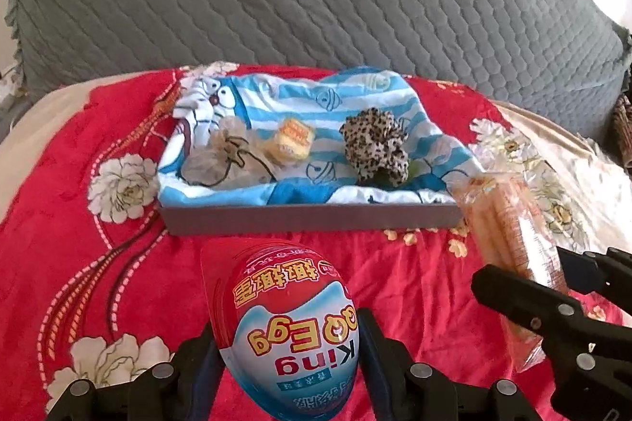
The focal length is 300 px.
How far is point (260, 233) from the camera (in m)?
0.269
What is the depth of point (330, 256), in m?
0.256
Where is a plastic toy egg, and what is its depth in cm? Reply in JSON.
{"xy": [285, 324], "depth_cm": 8.3}
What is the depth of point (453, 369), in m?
0.194
